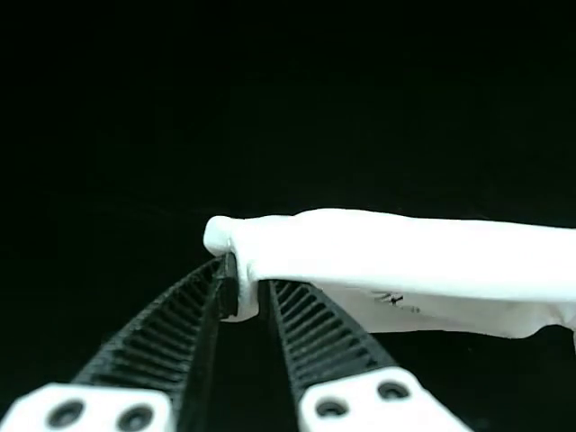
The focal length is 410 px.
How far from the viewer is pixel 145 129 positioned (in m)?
0.280

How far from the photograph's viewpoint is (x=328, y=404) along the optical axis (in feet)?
0.247

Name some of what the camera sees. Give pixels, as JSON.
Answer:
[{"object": "white shirt", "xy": [378, 256]}]

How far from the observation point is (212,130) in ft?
0.921

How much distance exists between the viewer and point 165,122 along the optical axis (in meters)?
0.280

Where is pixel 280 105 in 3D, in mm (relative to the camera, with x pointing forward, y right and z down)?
(282, 2, -72)

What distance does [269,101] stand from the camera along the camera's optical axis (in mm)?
282

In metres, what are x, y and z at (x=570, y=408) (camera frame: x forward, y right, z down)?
(0.278, 0.200, 0.136)

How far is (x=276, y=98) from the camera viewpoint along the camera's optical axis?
0.926ft

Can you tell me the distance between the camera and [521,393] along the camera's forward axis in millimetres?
282

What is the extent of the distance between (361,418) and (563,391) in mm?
291

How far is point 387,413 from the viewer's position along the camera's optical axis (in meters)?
0.071
